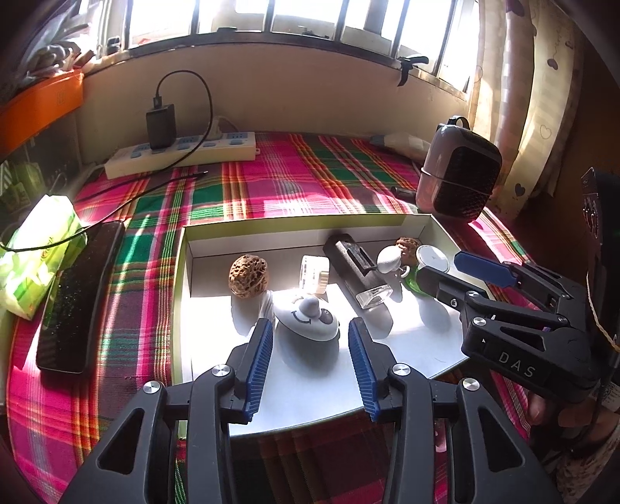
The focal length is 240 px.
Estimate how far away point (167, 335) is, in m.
0.140
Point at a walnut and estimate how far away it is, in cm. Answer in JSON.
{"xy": [248, 277], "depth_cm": 15.4}
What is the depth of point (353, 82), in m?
0.389
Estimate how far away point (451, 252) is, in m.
0.209
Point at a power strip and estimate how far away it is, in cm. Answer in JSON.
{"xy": [233, 145], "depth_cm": 30.6}
